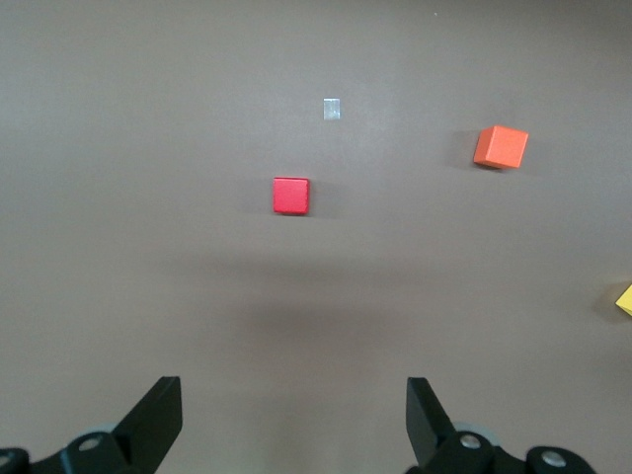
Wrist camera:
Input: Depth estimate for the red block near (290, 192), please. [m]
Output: around 0.538 metres
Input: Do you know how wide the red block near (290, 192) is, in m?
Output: around 0.050 metres
